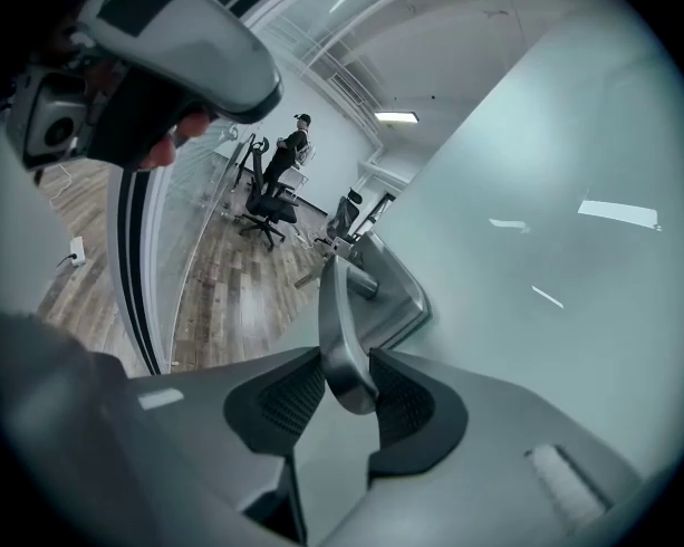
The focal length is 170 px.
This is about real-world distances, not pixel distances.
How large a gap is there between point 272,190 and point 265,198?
1.062ft

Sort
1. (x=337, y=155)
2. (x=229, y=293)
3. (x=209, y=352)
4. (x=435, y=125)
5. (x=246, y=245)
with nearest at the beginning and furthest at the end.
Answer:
1. (x=209, y=352)
2. (x=229, y=293)
3. (x=246, y=245)
4. (x=435, y=125)
5. (x=337, y=155)

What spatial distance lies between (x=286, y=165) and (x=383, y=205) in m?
3.68

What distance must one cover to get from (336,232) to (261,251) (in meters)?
1.47

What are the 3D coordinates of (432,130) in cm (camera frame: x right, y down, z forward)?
(203.8, -325.3, 280.7)

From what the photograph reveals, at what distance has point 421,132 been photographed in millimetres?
3171

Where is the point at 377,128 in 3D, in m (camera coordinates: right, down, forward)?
(1.114, -4.630, 4.305)

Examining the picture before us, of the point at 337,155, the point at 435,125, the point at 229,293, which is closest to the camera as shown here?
the point at 229,293

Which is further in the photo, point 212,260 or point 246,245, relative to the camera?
point 246,245

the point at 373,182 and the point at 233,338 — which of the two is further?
the point at 373,182

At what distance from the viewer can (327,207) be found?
17.952ft

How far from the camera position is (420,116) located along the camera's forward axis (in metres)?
2.70

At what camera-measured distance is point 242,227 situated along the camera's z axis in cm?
210.2

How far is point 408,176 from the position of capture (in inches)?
153.26

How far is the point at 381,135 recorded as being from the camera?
450.7cm

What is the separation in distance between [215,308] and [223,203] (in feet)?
6.41

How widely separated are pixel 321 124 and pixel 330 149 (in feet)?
2.56

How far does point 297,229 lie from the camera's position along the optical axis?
3.22 meters

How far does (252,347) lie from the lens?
108.7cm

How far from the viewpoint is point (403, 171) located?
407.3 cm

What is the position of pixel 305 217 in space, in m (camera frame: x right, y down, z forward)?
(-0.946, -1.433, 4.126)

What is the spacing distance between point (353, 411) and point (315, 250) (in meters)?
2.95

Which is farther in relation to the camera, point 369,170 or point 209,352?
point 369,170
